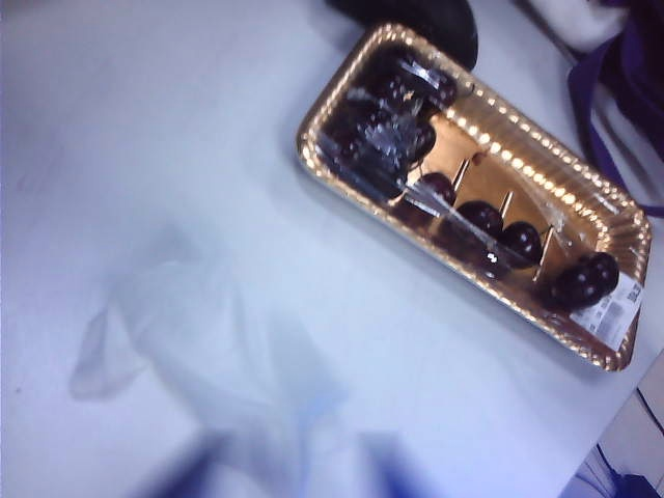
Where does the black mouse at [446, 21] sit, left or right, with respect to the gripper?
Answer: Right
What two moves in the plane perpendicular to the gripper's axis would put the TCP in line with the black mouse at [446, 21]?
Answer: Right: 75mm / up: 61mm
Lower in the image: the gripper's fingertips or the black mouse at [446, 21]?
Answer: The gripper's fingertips
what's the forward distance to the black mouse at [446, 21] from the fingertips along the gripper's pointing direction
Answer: 275mm
